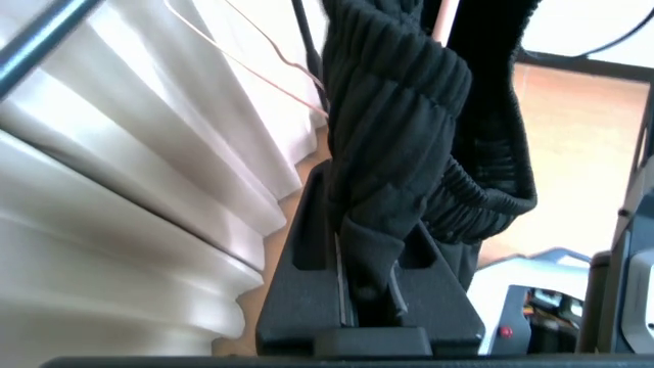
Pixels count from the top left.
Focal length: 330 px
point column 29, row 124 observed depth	19.1 in.
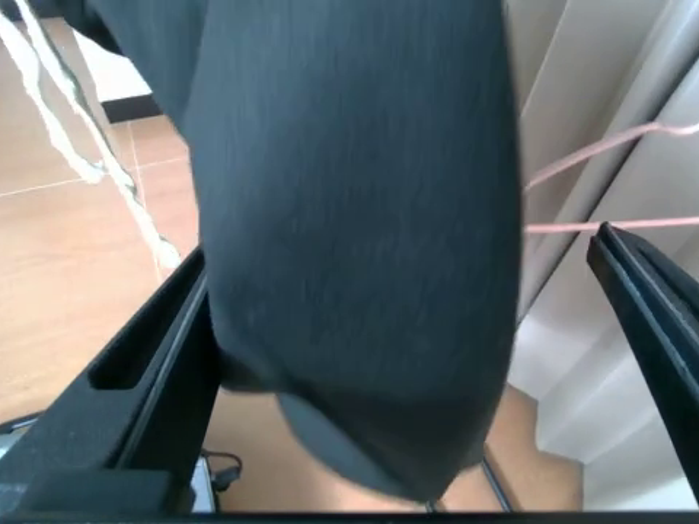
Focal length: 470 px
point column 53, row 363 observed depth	45.7 in.
